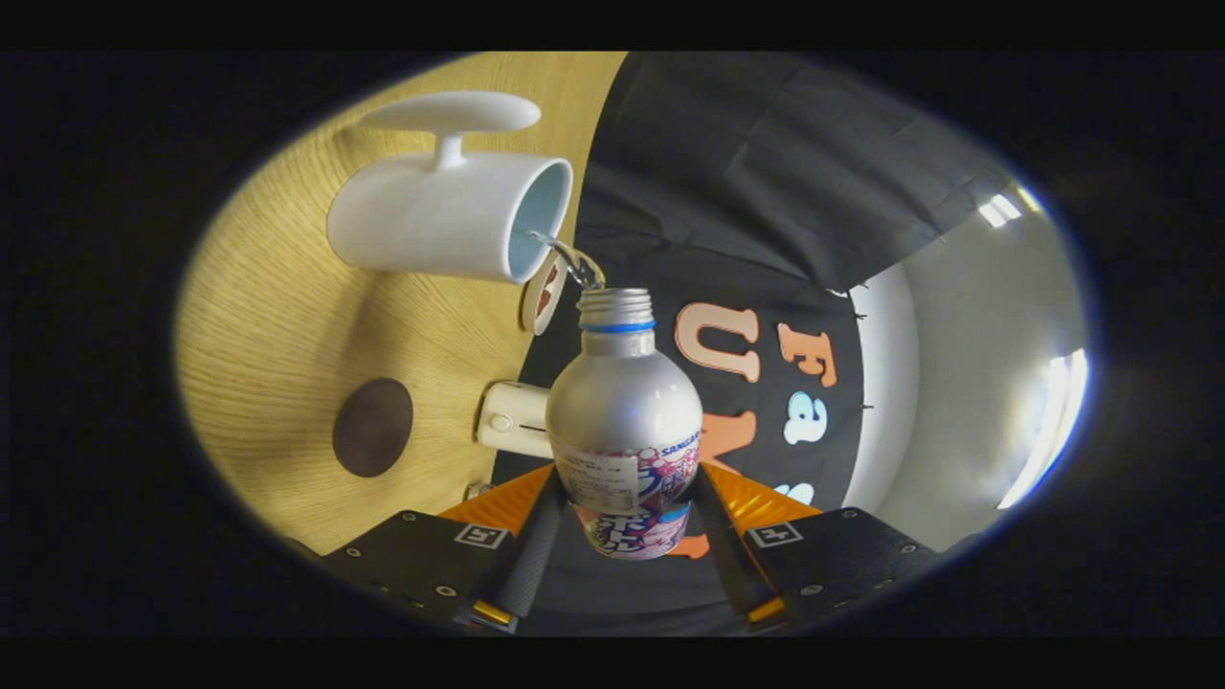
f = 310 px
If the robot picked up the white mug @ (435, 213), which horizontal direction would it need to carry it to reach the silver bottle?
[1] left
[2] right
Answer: [2] right
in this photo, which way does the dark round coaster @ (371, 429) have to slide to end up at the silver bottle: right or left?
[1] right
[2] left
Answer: [1] right
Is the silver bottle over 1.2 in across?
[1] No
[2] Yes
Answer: [2] Yes
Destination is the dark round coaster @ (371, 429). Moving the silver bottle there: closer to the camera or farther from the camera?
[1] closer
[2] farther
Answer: [2] farther
